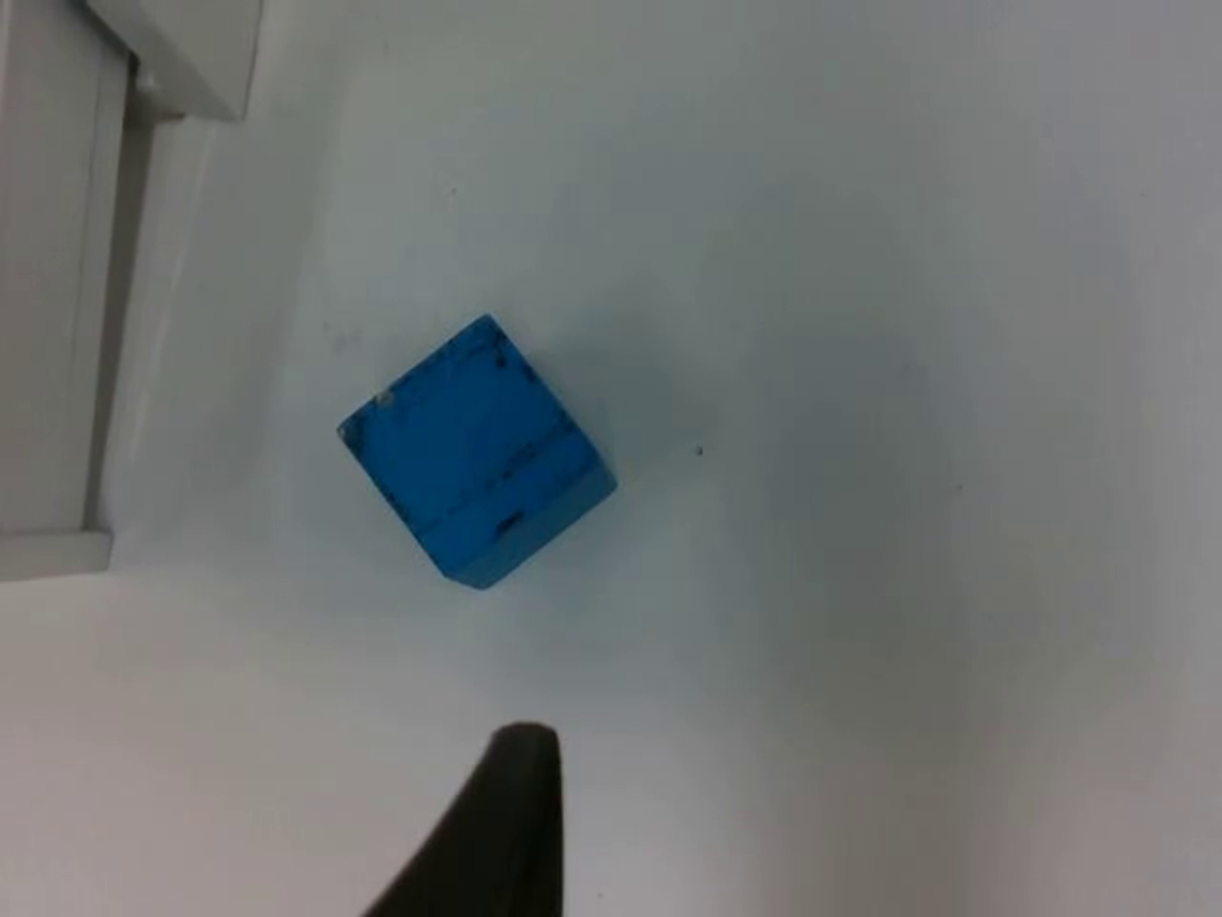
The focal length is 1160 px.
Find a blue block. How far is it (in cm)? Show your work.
Pixel: (468, 447)
Opposite edges: (411, 371), (544, 543)
Size in the image = √((544 − 411)² + (543 − 371)²) = 217 px
Real size ≈ 5.9 cm
Distance from the camera = focal length × real size ÷ size in the image = 1160 × 5.9 ÷ 217 = 31.5 cm
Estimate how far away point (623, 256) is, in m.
0.346
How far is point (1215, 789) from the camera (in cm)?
30.6
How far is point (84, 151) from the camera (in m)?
0.320
